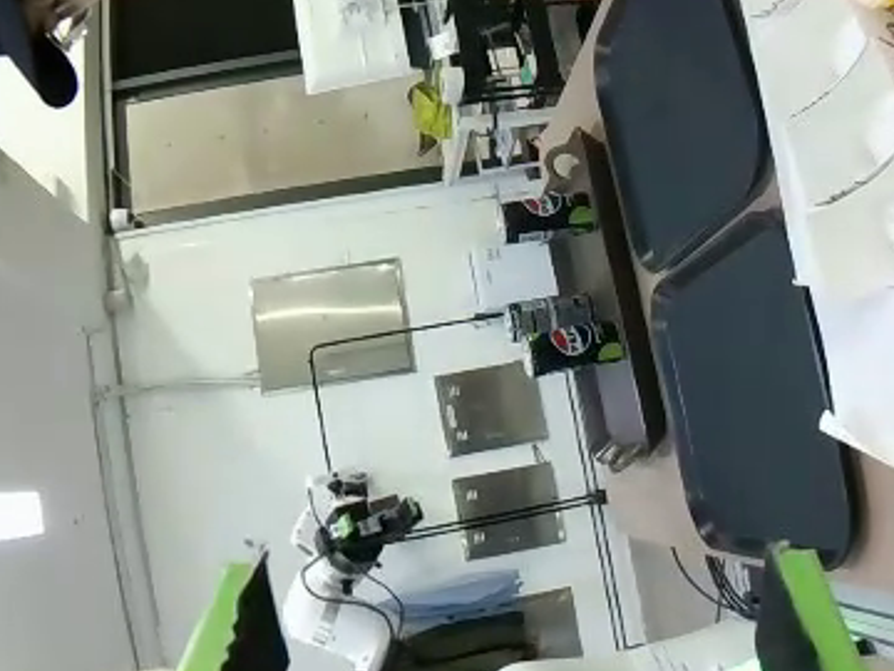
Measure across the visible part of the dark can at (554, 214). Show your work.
Physical span ≈ 11.1 cm
Edges: (502, 225), (592, 208)
Span in pixels = √((592 − 502)² + (225 − 208)²) = 92 px
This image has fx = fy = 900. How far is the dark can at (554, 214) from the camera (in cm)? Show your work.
Depth = focal length × physical span ÷ span in pixels = 900 × 11.1 ÷ 92 = 108.6 cm
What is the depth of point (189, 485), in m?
3.49
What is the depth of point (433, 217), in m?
3.82
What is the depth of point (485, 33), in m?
3.05
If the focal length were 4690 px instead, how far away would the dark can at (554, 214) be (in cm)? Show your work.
Depth = focal length × physical span ÷ span in pixels = 4690 × 11.1 ÷ 92 = 565.9 cm
